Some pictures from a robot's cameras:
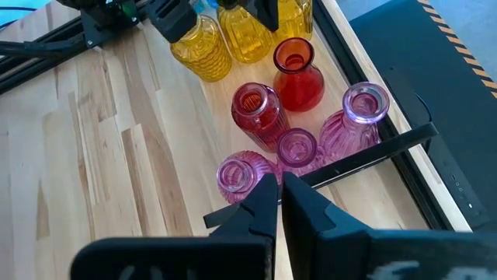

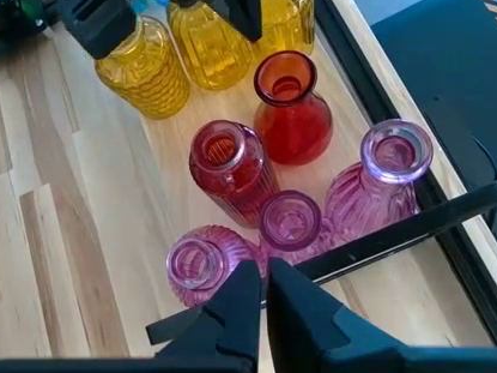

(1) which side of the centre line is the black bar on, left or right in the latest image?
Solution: right
